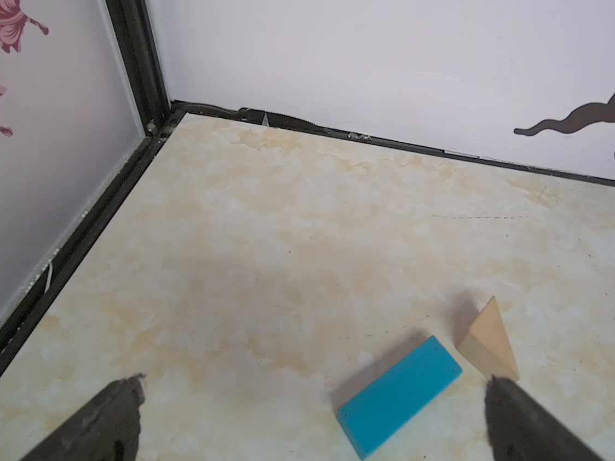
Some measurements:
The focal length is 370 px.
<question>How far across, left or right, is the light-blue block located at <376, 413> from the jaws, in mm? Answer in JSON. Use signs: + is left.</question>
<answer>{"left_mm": -46}</answer>
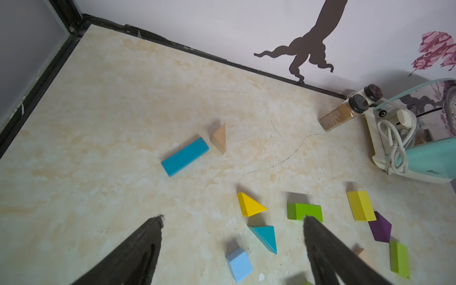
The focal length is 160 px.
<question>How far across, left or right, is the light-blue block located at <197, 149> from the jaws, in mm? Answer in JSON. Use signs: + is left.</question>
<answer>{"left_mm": 64}</answer>
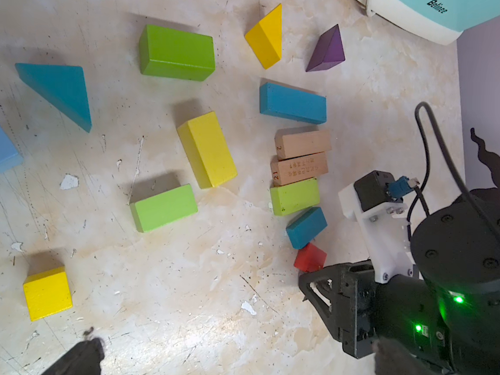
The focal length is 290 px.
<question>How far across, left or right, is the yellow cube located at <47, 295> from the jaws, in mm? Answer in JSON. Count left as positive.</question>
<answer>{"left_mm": 126}</answer>
